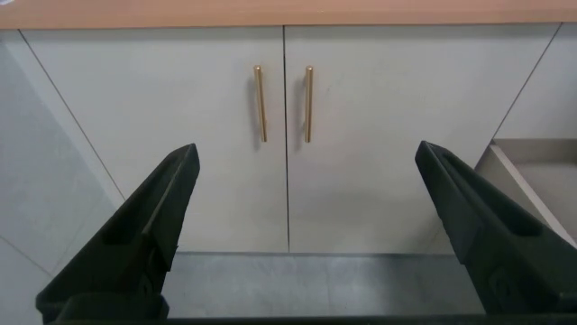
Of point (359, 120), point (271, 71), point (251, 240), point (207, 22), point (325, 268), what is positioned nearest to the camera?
point (207, 22)

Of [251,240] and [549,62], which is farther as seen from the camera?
[251,240]

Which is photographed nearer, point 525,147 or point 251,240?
point 525,147

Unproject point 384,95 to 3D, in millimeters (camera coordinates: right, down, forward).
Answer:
(168, -122, 512)

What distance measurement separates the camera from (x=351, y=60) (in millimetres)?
467

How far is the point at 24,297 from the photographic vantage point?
0.498 meters

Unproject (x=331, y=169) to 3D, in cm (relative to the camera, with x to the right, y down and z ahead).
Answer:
(9.6, 0.7, 64.6)

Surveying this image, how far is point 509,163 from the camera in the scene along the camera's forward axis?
0.588 metres

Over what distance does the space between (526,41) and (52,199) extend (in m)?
0.840

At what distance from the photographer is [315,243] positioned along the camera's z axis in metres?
0.867

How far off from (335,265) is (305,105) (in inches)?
25.73

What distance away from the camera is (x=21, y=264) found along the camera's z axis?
1.613 ft

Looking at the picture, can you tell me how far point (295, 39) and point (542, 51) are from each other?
382 millimetres

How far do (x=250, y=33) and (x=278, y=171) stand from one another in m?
0.296

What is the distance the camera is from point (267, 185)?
68.2cm

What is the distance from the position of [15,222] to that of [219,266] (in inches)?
23.80

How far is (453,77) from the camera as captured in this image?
19.20 inches

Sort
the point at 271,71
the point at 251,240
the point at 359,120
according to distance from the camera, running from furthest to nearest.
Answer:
the point at 251,240
the point at 359,120
the point at 271,71

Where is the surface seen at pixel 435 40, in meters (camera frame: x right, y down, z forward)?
(0.222, -0.187, 0.440)

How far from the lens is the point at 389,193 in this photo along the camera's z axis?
27.84 inches

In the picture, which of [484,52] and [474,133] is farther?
[474,133]

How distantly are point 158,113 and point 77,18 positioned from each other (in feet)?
0.577

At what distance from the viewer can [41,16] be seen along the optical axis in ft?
1.360
